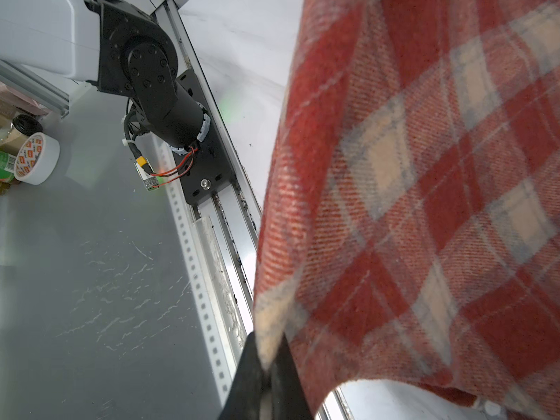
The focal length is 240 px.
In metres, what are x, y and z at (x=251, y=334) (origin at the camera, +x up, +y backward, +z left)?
(-0.043, -0.087, 0.011)

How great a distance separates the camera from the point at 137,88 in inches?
8.13

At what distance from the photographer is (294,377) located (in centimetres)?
7.0

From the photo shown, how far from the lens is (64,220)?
1.188 feet

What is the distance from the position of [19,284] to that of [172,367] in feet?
1.13

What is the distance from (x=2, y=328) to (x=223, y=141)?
18.08 inches

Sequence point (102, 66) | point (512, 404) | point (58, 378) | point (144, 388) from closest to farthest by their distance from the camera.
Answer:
point (512, 404)
point (102, 66)
point (144, 388)
point (58, 378)

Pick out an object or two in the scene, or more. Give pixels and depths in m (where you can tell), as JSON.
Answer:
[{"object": "tape roll", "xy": [36, 158], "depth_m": 0.396}, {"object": "cloth", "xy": [449, 182]}]

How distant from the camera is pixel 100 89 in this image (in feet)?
0.63

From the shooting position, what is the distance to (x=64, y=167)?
1.309ft

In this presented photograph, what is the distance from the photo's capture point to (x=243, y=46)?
32.9 centimetres

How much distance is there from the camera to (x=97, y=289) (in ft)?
0.99

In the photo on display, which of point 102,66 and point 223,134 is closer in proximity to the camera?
point 102,66

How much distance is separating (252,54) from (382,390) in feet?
1.23

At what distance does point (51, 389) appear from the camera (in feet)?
0.94

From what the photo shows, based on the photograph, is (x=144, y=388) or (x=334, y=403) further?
(x=144, y=388)

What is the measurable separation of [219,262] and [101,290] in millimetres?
185

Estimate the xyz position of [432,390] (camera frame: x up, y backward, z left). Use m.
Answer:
(-0.118, -0.172, -0.106)
